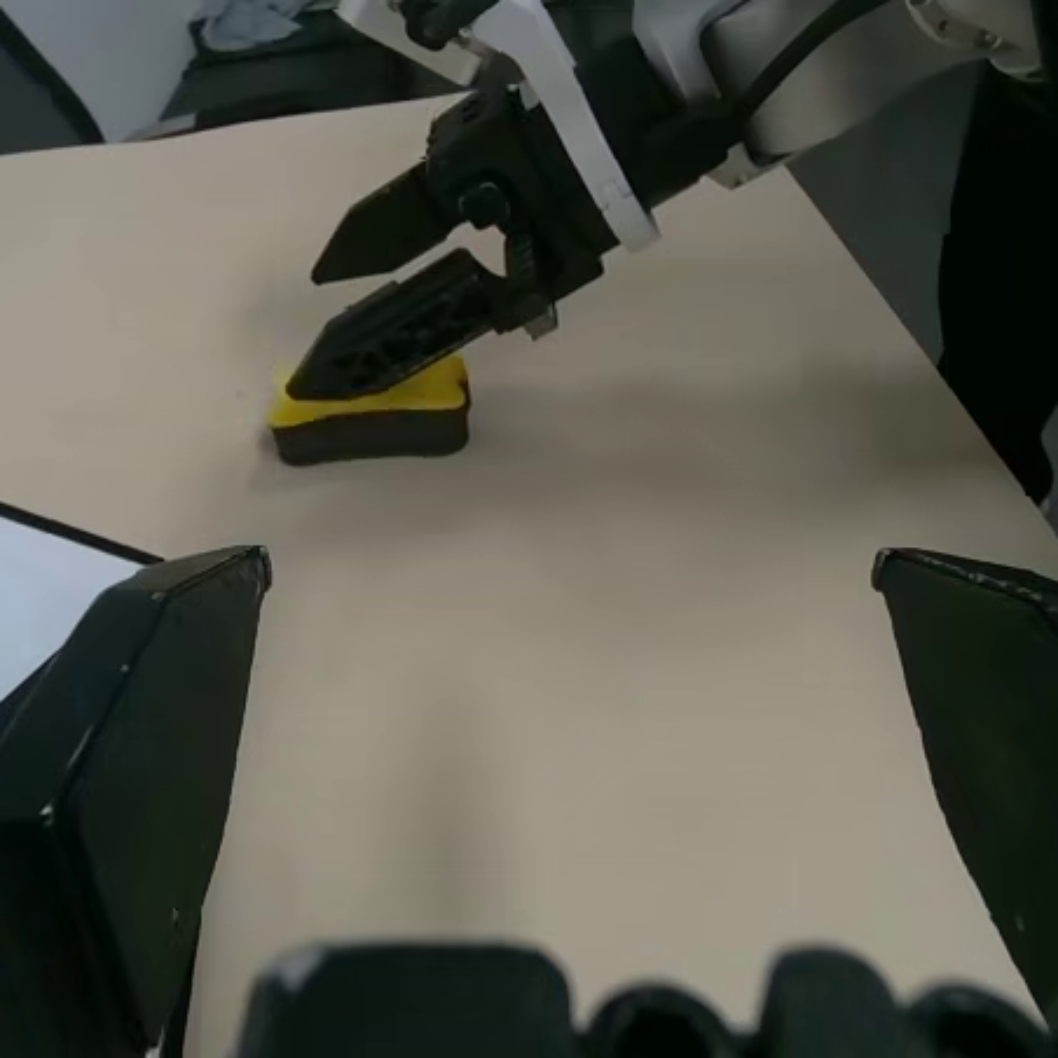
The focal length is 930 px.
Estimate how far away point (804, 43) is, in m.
0.239
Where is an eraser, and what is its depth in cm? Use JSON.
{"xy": [373, 415], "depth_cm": 32.8}
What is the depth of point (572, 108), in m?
0.252
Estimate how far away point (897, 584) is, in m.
0.100
